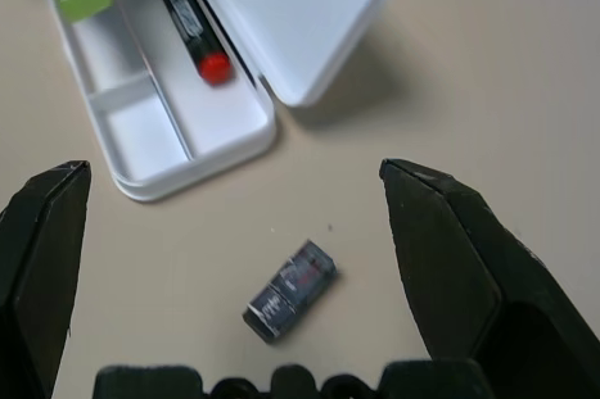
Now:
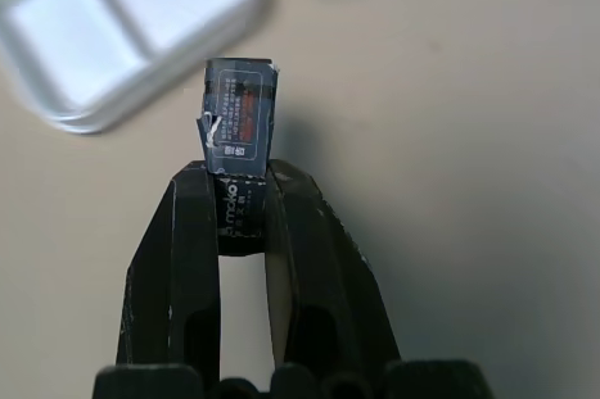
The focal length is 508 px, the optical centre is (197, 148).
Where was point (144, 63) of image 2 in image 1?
[190, 160]
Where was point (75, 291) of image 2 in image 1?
[110, 304]
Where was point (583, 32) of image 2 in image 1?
[486, 188]
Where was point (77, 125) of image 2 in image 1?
[136, 192]
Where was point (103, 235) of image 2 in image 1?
[138, 269]
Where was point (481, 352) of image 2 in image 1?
hidden
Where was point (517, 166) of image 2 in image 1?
hidden
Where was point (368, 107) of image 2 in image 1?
[336, 213]
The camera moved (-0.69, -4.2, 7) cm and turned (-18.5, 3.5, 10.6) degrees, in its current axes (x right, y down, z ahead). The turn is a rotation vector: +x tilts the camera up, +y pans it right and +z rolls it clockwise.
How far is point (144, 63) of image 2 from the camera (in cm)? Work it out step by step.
In image 1: (190, 160)
Lens distortion: small
With the camera's turn undone = (190, 160) rotated by (18.5, -3.5, -10.6) degrees = (144, -4)
Shift in y = -4 - 63 = -67 px
Pixels from centre = -4 - 148 = -152 px
Depth = (focal length · move down - pixels from centre · move ahead) / shift = (508 · (-4.2) - (-152) · 7) / (-67) = (-2133.6 - (-1064)) / (-67) = -1069.6 / (-67) = 16.0 cm
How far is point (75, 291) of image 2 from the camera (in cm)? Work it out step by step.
In image 1: (110, 304)
Lens distortion: small
With the camera's turn undone = (110, 304) rotated by (18.5, -3.5, -10.6) degrees = (97, 152)
Shift in y = 152 - 291 = -139 px
Pixels from centre = 152 - 148 = 4 px
Depth = (focal length · move down - pixels from centre · move ahead) / shift = (508 · (-4.2) - 4 · 7) / (-139) = (-2133.6 - 28) / (-139) = -2161.6 / (-139) = 15.6 cm
